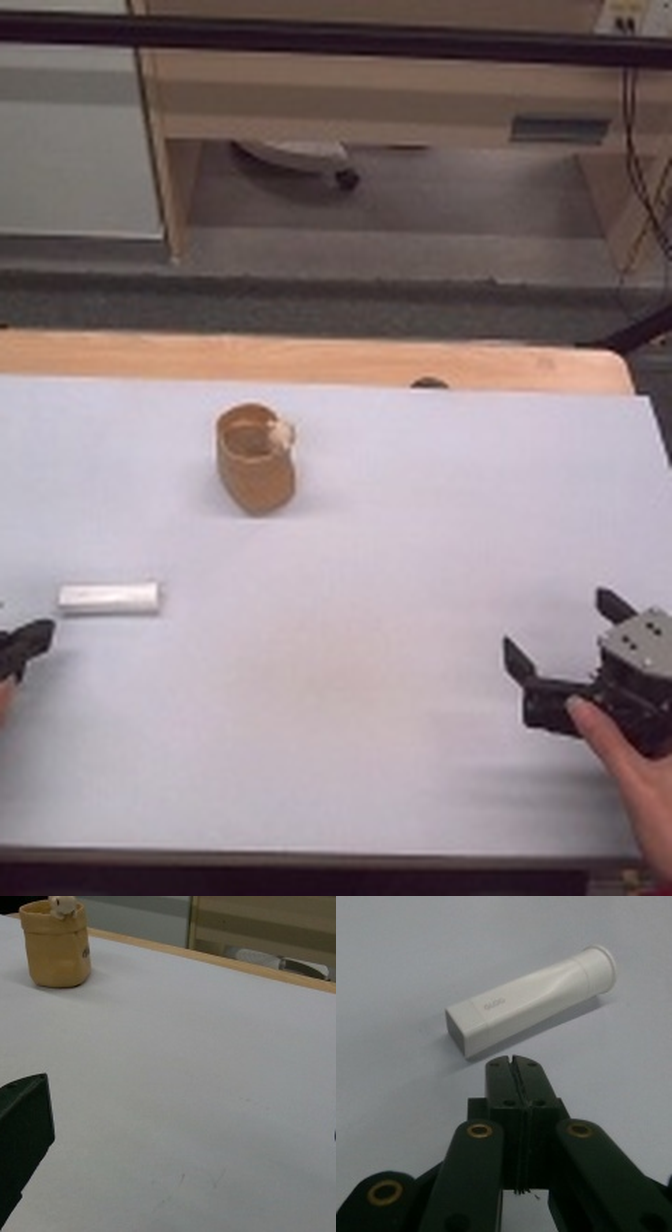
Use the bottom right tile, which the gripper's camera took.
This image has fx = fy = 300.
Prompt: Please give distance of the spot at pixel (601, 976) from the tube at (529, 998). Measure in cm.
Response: ~4.2 cm.

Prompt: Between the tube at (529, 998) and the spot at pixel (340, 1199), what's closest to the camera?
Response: The spot at pixel (340, 1199).

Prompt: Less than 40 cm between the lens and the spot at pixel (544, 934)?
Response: Yes.

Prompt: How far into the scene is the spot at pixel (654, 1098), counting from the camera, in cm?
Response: ~14.8 cm.

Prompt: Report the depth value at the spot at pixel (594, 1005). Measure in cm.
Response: ~17.5 cm.

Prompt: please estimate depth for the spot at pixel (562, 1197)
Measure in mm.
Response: ~72 mm.

